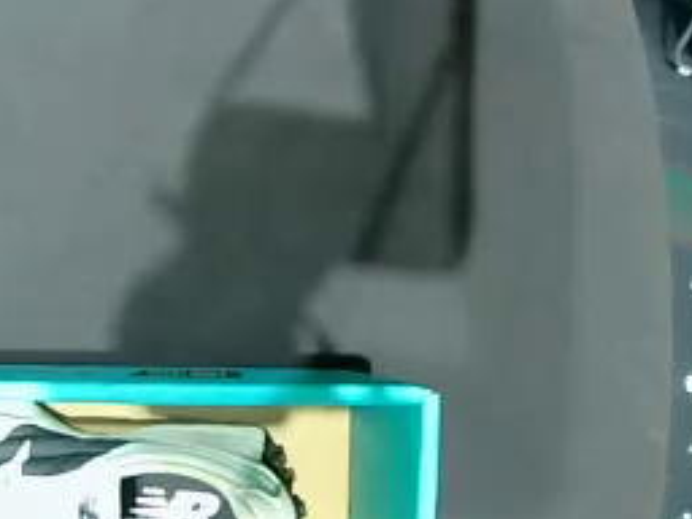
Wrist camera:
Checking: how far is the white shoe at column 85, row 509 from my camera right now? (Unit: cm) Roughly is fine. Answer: 24 cm.
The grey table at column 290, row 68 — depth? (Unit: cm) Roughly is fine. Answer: 39 cm.
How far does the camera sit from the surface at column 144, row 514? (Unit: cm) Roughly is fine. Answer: 28 cm.
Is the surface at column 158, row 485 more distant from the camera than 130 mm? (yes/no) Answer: Yes.
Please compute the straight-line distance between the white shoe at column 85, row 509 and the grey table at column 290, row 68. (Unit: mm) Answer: 313 mm.
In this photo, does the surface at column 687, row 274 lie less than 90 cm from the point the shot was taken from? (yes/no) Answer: No.
